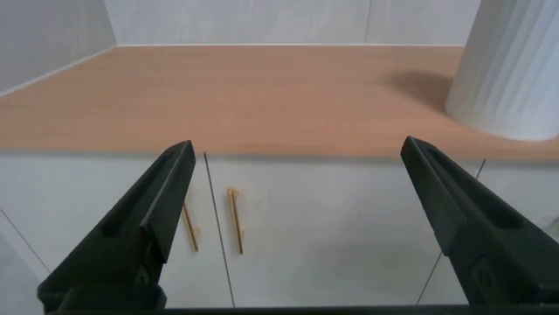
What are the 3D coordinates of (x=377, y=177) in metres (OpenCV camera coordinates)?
(0.143, 0.024, 0.414)

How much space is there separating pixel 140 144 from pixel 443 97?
0.51m

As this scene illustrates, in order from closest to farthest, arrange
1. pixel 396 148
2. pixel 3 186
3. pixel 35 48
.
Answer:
pixel 396 148 → pixel 3 186 → pixel 35 48

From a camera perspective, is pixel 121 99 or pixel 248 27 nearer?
pixel 121 99

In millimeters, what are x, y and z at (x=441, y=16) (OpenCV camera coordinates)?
(469, -417, 818)

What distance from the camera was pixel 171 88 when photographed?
569mm

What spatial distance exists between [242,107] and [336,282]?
15.85 inches

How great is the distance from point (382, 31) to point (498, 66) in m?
0.56

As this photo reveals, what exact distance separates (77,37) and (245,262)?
0.70 m

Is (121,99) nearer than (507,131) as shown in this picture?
No

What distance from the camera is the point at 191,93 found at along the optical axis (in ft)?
1.78

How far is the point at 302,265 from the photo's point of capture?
1.838 ft

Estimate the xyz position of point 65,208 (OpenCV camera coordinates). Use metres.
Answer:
(-0.381, 0.086, 0.500)

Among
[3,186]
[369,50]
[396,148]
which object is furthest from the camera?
[369,50]

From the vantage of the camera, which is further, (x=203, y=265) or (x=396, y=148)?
(x=203, y=265)

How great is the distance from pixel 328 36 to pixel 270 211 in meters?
0.62

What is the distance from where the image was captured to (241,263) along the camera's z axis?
0.57 meters

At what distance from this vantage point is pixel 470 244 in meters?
0.09

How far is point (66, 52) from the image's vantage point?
68.5 centimetres

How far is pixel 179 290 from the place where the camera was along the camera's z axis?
0.65 metres

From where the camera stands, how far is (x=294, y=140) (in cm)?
38.8

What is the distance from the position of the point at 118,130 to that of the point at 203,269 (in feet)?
1.09

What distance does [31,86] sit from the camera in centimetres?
59.2
